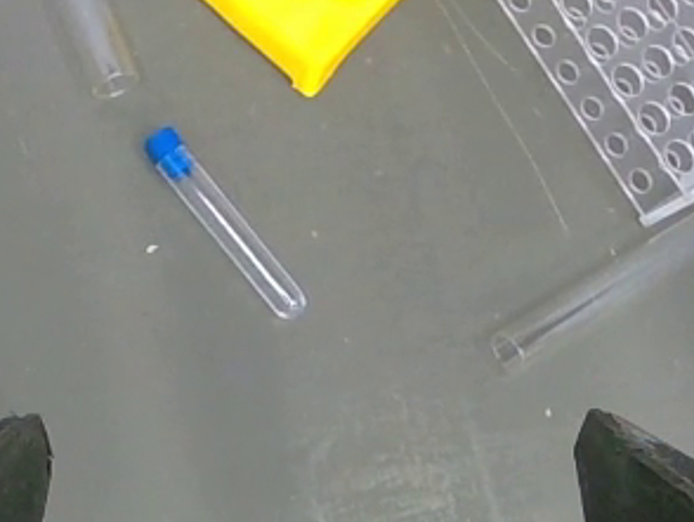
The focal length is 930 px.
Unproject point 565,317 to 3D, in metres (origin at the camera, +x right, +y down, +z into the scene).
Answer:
(0.090, 0.024, 0.385)

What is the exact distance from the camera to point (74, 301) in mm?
324

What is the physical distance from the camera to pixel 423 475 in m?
0.347

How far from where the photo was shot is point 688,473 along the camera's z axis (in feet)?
0.373

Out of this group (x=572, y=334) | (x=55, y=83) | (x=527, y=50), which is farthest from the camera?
(x=527, y=50)

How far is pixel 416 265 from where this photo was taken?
37.0 centimetres

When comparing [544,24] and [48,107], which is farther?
[544,24]

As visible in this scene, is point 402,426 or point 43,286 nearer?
point 43,286

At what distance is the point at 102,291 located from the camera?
328mm

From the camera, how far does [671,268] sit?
1.341 ft

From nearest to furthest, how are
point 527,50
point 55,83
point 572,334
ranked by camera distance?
point 55,83 < point 572,334 < point 527,50

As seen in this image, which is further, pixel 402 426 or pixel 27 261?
pixel 402 426

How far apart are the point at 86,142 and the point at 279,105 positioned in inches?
3.07

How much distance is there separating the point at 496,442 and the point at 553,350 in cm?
4.7

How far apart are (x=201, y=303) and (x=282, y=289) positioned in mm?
31

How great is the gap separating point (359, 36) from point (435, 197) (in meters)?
0.072

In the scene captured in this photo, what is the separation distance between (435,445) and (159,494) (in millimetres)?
107

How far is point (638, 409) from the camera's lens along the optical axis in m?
0.384

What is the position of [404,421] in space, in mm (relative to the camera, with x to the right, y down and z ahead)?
(22, 62, 351)

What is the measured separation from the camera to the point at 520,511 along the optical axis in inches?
14.01

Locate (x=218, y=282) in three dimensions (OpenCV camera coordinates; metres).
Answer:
(-0.048, 0.008, 0.342)

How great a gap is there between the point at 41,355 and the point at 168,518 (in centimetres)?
7.2

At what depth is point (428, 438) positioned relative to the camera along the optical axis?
352mm
